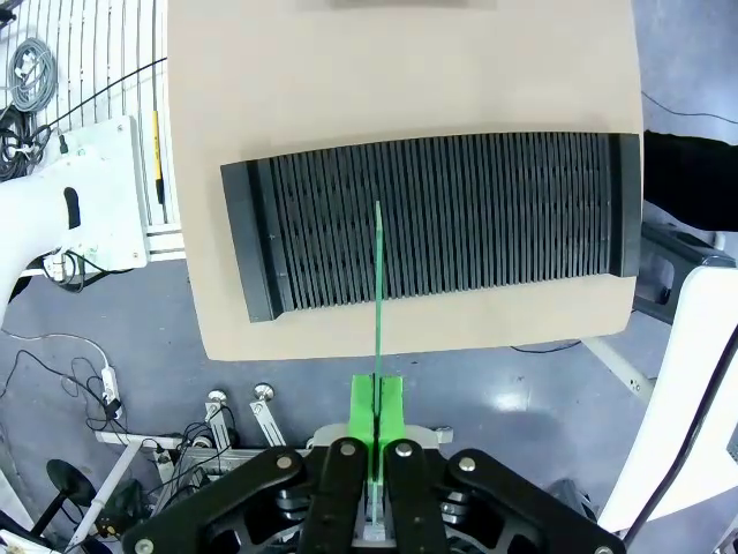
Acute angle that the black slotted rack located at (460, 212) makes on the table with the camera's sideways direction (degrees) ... 7
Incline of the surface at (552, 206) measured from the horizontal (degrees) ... 0
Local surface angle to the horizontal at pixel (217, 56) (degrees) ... 0
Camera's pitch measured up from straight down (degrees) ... 17
